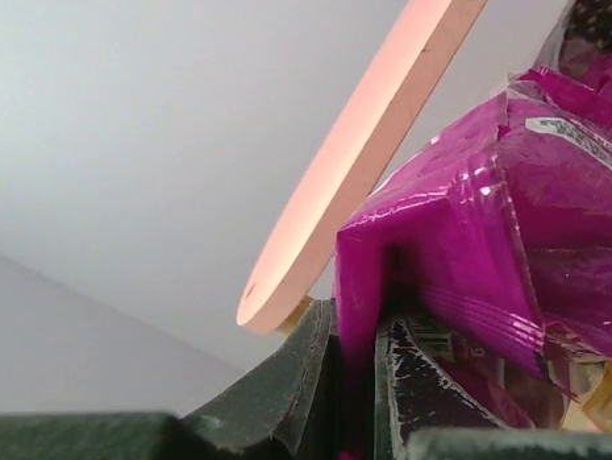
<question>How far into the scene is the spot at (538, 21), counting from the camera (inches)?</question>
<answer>Around 21.2in</answer>
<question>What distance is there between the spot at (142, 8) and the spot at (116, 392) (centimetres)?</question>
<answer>Around 44.0cm</answer>
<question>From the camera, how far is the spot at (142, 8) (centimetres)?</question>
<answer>Around 61.8cm</answer>
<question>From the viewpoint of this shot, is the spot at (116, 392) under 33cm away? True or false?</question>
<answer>False</answer>
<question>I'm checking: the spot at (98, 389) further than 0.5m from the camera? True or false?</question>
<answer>True</answer>
